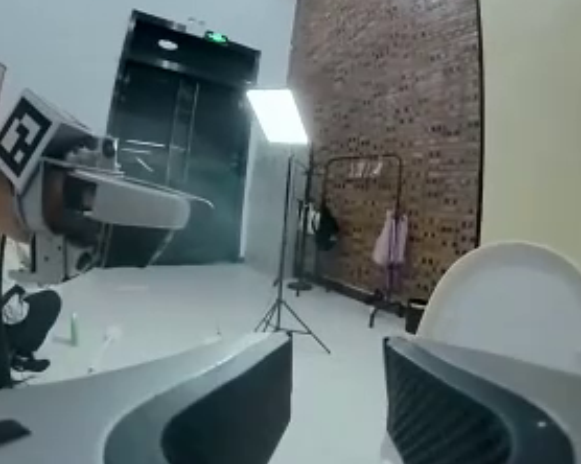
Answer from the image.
Input: how far away is the surface at <193, 293> from the camera in this shot
Use m. Roughly is fine. Return JSON.
Output: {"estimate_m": 3.2}
Input: Estimate depth: the surface at <308, 212>. Use m. Roughly is fine. Return JSON.
Output: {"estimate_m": 3.7}
Input: quick check: the surface at <274, 180> or the surface at <370, 264> closer to cam? Return JSON.
Output: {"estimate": "surface at <370, 264>"}
